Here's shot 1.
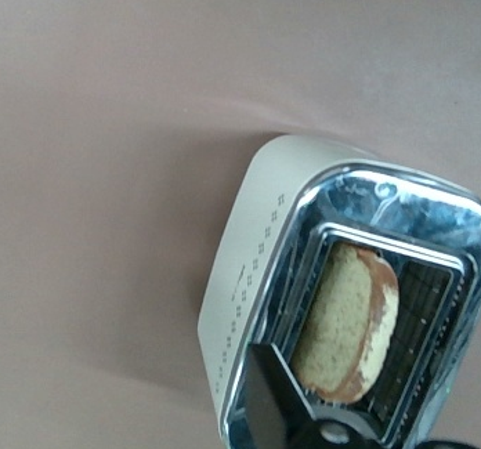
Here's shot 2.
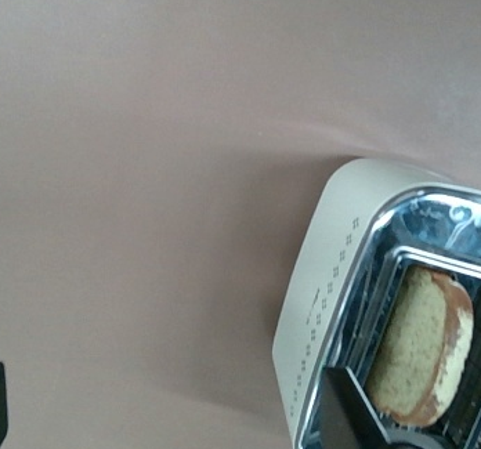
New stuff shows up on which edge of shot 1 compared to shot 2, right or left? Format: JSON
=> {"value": "right"}
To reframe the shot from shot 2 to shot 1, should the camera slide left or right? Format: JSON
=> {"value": "right"}
